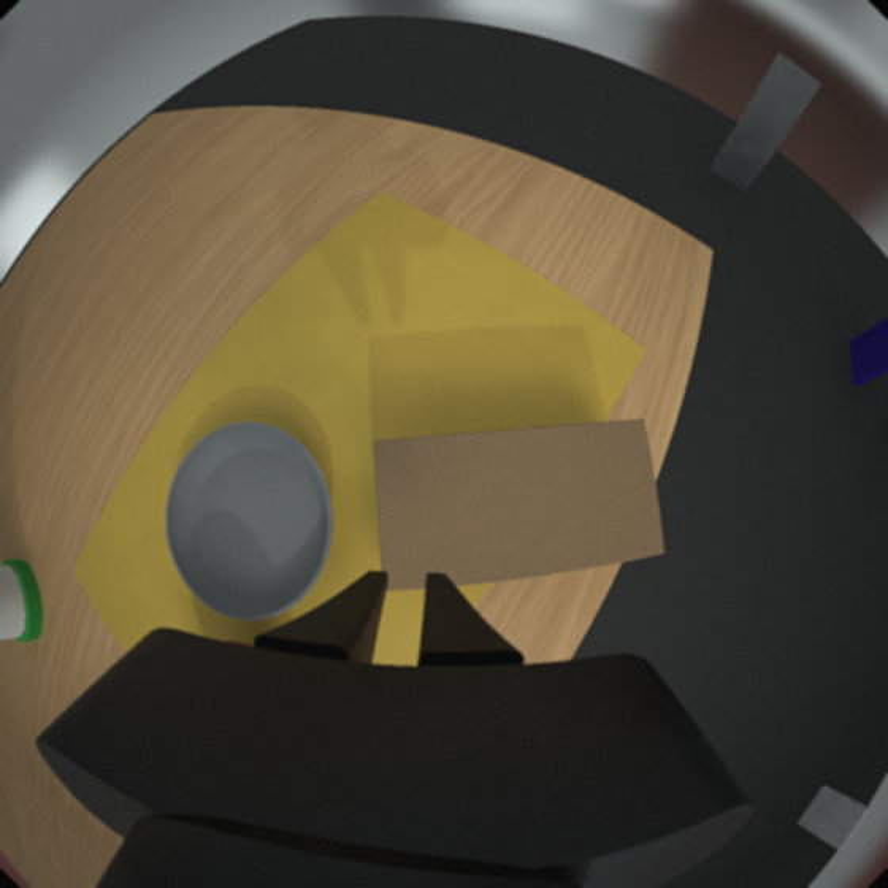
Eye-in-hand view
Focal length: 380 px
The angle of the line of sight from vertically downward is 13 deg.
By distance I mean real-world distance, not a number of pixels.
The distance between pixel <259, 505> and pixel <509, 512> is 16.2 cm.
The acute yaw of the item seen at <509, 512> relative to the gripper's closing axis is 6 deg.
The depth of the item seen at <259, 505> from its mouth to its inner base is 1.9 cm.
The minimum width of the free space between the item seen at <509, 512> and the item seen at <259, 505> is 3.2 cm.
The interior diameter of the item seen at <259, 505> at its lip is 12.1 cm.
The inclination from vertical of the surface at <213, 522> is 90 deg.
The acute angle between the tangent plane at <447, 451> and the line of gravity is 90 deg.
